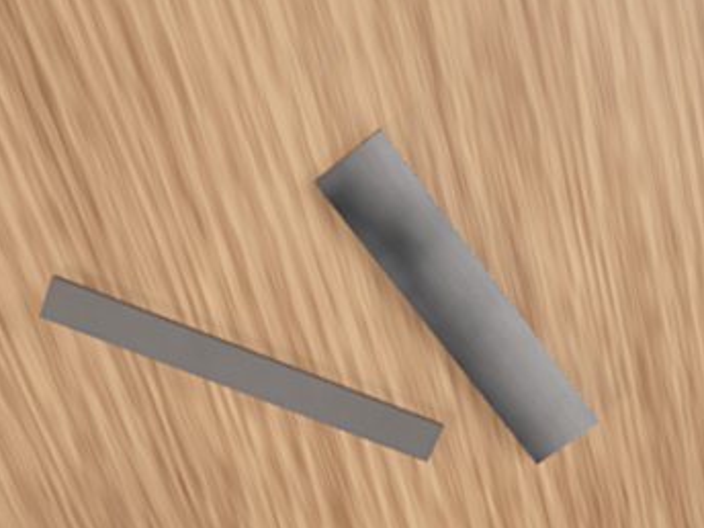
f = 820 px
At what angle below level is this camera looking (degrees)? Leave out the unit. 78
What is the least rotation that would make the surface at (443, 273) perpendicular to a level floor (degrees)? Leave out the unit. 90
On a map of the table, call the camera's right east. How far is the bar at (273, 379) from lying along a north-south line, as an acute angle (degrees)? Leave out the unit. 69
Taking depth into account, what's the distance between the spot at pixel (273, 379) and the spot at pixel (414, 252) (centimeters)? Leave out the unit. 6
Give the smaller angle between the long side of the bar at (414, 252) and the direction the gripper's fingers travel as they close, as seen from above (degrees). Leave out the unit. 52
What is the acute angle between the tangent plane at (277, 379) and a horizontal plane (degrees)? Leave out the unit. 0
